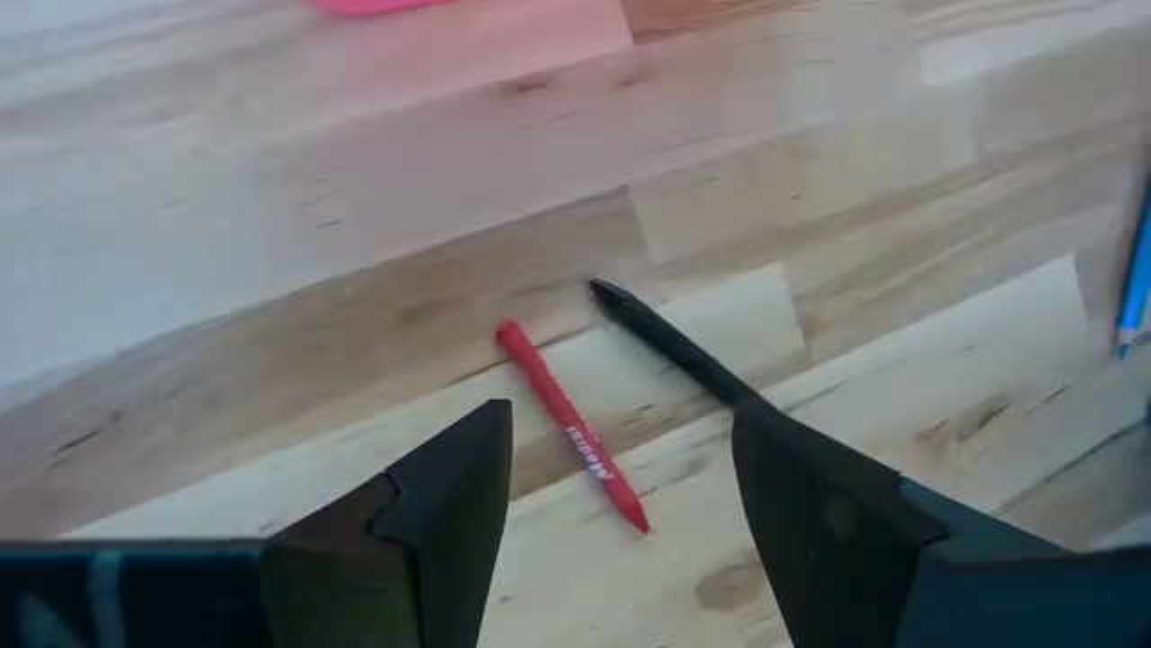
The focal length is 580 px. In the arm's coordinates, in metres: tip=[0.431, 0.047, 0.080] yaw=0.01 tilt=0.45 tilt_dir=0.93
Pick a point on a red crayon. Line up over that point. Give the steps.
Red crayon: at (513, 341)
Where the gripper would land: (538, 388)
Offset right in the picture ≈ -0.009 m
Offset up in the picture ≈ 0.015 m
Picture right, in the arm's axes = (cos(yaw), sin(yaw)) = (cos(0.01), sin(0.01)) = (1.000, 0.010)
Picture up, in the arm's axes = (-sin(yaw), cos(yaw)) = (-0.010, 1.000)
Move = offset right × picture right + offset up × picture up = -0.009 × (1.000, 0.010) + 0.015 × (-0.010, 1.000) = (-0.009, 0.015) m
Target = tip + move = (0.431, 0.047) + (-0.009, 0.015) = (0.422, 0.062) m
Length of the move = √((-0.009)² + 0.015²) = 0.017 m
Lined up before moving (within 0.02 m)? 0.017 < 0.02, so yes
